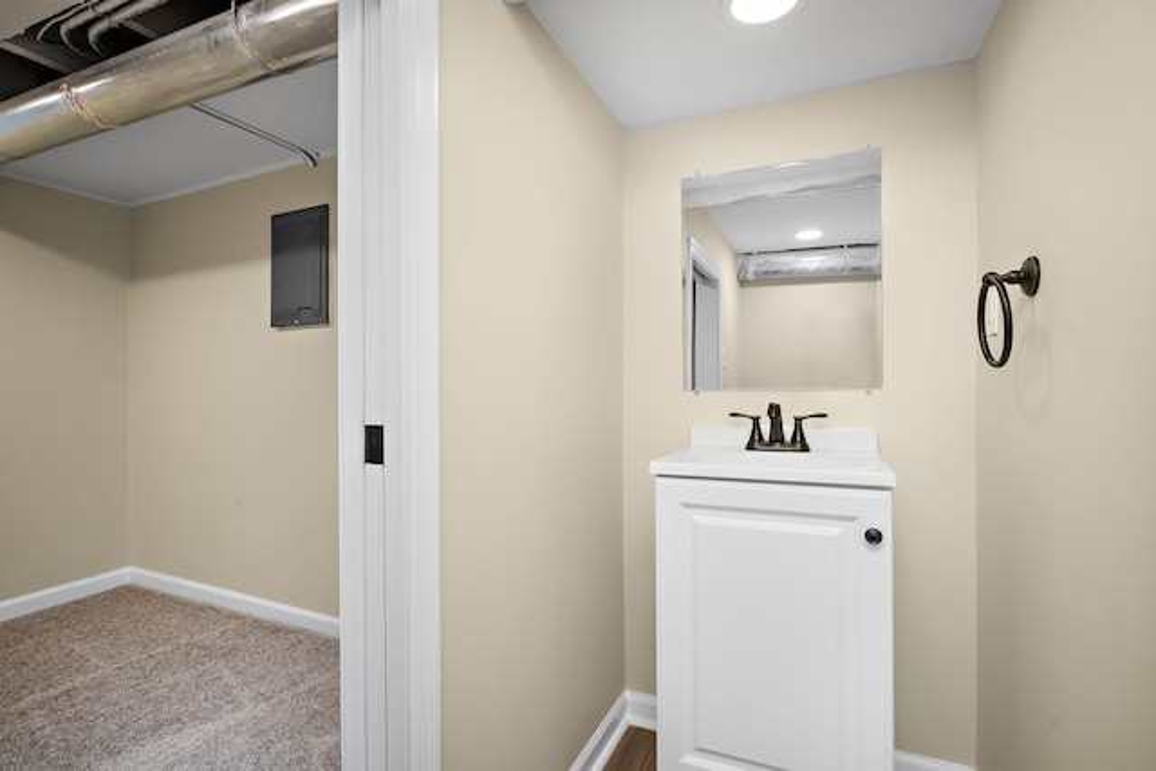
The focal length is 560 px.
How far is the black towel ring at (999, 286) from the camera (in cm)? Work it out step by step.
Opposite edges: (1035, 255), (989, 365)
Real size ≈ 26.1 cm
Size in pixels = √((1035 - 989)² + (365 - 255)²) = 119 px
Depth = focal length × real size / size in pixels = 560 × 26.1 / 119 = 122.8 cm
